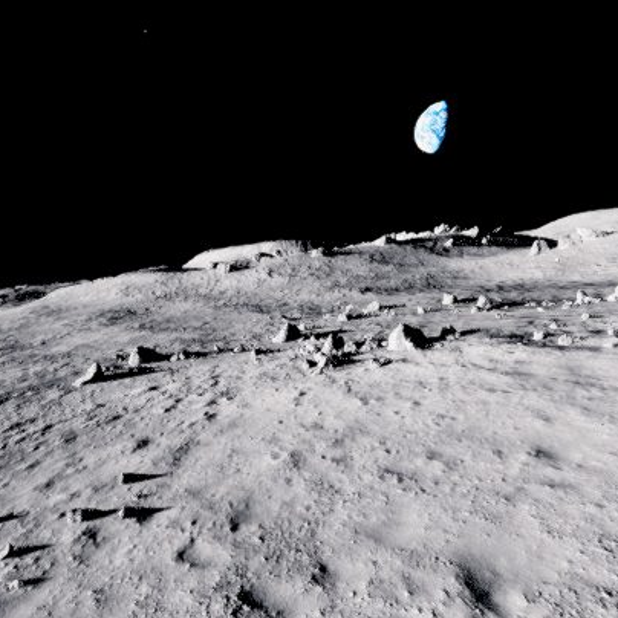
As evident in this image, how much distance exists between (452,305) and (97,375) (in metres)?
33.9

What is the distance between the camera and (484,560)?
20.9 ft

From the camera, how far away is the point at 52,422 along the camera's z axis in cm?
1832

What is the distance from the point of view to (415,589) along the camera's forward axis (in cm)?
599

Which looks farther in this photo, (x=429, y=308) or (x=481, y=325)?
(x=429, y=308)

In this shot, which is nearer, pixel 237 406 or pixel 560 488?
pixel 560 488

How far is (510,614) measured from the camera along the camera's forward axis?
5.40 m

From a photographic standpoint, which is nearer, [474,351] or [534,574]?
[534,574]

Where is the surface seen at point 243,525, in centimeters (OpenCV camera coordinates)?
(-113, 379, 805)

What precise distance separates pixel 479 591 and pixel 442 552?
868 millimetres

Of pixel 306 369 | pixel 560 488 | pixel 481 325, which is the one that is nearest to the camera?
pixel 560 488

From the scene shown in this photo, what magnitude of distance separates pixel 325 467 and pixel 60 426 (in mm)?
12494

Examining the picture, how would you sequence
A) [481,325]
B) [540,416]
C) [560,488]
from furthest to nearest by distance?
1. [481,325]
2. [540,416]
3. [560,488]

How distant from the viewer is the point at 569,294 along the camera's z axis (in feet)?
161

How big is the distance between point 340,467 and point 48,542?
584 centimetres

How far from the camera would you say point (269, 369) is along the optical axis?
2342cm

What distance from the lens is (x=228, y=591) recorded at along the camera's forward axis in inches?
249

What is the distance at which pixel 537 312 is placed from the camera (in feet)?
94.3

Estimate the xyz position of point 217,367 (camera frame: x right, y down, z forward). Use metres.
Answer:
(-5.18, 3.45, 26.96)

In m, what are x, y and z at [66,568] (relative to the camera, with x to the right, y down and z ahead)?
(-4.01, 4.30, 7.31)

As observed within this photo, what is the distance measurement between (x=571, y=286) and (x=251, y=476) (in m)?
56.1

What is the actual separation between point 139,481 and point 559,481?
27.9 ft

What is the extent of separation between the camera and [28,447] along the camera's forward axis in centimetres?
1513
